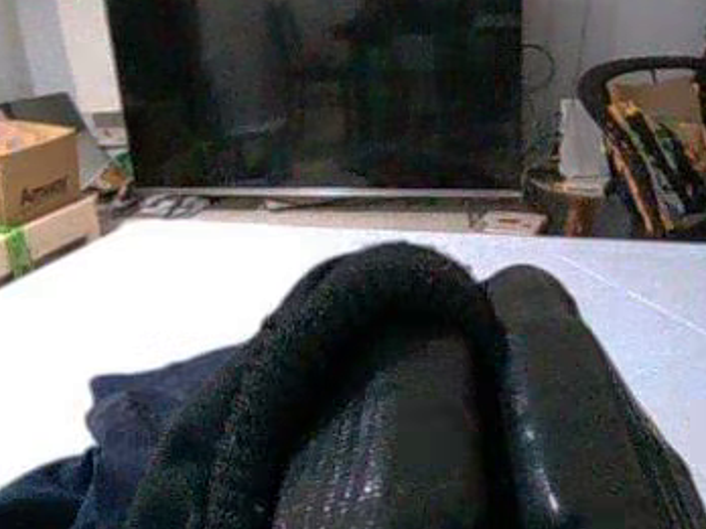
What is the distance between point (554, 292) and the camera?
0.09 meters

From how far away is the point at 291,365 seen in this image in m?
0.07

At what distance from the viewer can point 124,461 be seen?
0.34 metres

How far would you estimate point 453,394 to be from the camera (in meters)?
0.07

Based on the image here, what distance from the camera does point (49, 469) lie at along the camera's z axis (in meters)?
0.36

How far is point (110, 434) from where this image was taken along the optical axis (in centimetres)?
36.8

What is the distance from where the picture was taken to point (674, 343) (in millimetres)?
531

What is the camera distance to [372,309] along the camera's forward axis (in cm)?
7.1

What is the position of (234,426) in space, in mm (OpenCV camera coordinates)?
(-10, 14, 70)

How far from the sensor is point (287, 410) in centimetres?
6.8
